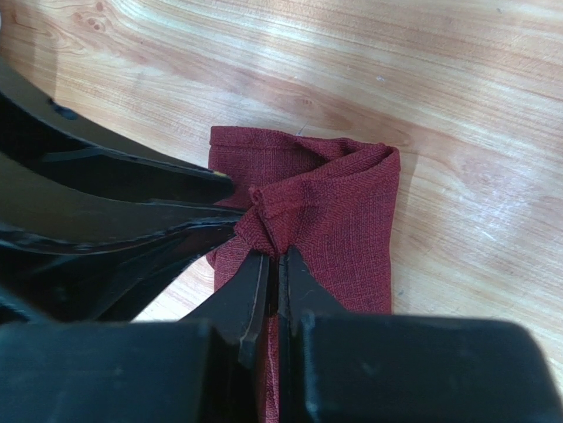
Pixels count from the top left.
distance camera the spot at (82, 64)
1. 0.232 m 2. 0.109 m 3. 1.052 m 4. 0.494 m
1
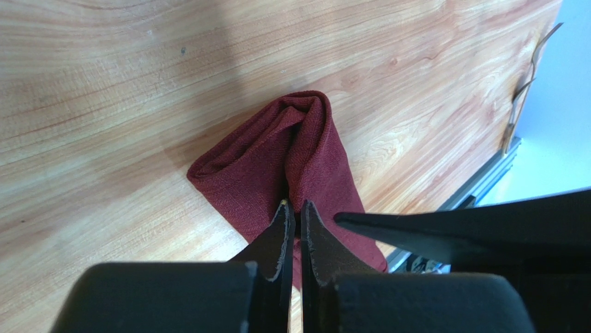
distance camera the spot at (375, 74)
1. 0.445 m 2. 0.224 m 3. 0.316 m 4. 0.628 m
2
